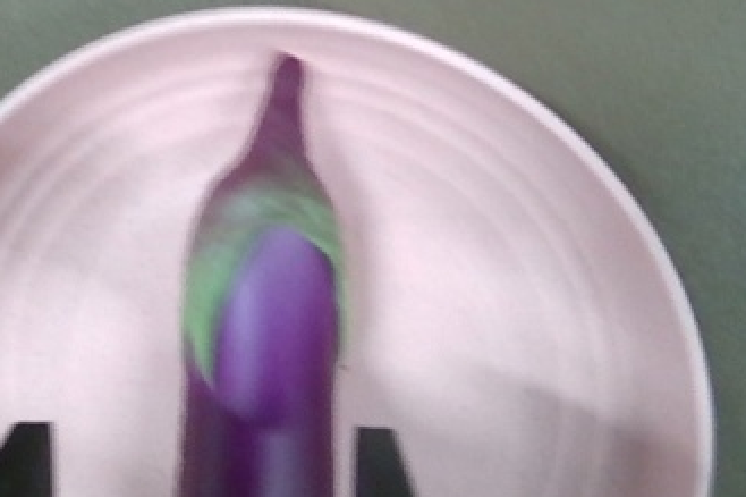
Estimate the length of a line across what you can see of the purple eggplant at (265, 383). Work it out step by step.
Actual size ≈ 3.0 cm
Edge pixels: (187, 378), (332, 389)
Apparent size = sqrt((332 - 187)^2 + (389 - 378)^2) = 145 px
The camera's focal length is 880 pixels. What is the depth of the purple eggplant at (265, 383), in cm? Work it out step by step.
Distance = focal length * actual size / apparent size = 880 * 3.0 / 145 = 18.2 cm
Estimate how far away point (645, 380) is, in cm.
19.6
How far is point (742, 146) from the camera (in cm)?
20.5
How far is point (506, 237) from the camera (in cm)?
20.5
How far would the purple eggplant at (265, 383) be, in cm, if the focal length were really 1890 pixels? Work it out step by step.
Distance = focal length * actual size / apparent size = 1890 * 3.0 / 145 = 39.1 cm
